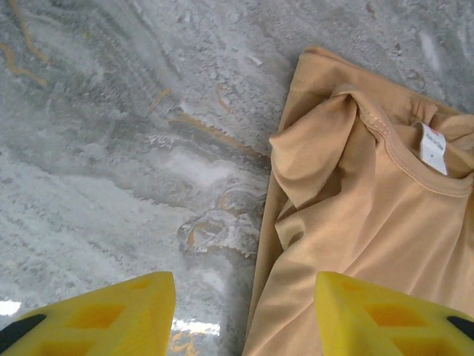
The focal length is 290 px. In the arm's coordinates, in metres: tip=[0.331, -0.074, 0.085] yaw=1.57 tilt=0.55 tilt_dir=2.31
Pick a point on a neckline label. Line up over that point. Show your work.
Neckline label: at (434, 147)
Where the gripper would land: (191, 233)
Error right in the picture ≈ 0.150 m
Error up in the picture ≈ 0.045 m
Picture right, in the arm's axes = (cos(yaw), sin(yaw)) = (cos(1.57), sin(1.57)) = (0.001, 1.000)
Picture up, in the arm's axes = (-sin(yaw), cos(yaw)) = (-1.000, 0.001)
Move = error right × picture right + error up × picture up = 0.150 × (0.001, 1.000) + 0.045 × (-1.000, 0.001) = (-0.045, 0.150) m
Target = tip + move = (0.331, -0.074) + (-0.045, 0.150) = (0.286, 0.076) m
Distance to move = √((-0.045)² + 0.150²) = 0.157 m
Lined up already (within 0.02 m)? 0.157 ≥ 0.02, so no
